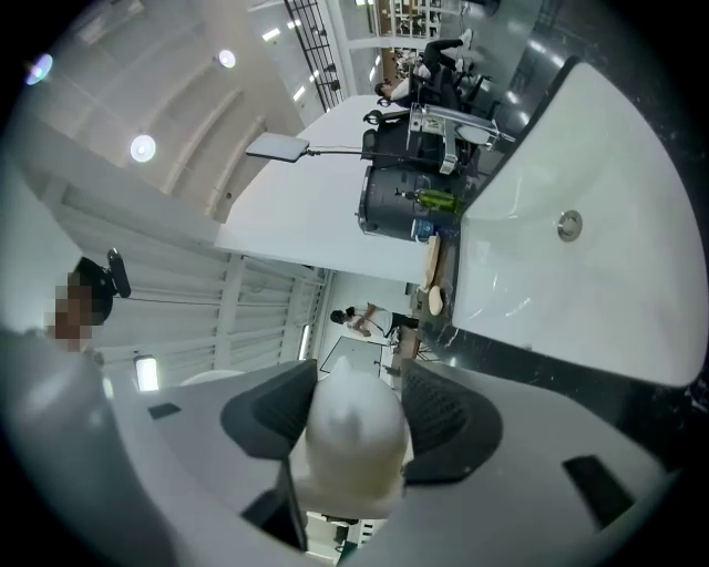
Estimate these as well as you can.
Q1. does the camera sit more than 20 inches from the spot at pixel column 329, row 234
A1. yes

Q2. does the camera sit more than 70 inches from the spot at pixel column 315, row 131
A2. yes

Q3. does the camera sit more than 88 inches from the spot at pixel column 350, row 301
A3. yes

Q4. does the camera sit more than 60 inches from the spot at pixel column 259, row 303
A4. yes

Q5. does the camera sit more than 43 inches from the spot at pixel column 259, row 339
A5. yes

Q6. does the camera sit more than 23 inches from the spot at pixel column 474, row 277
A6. no

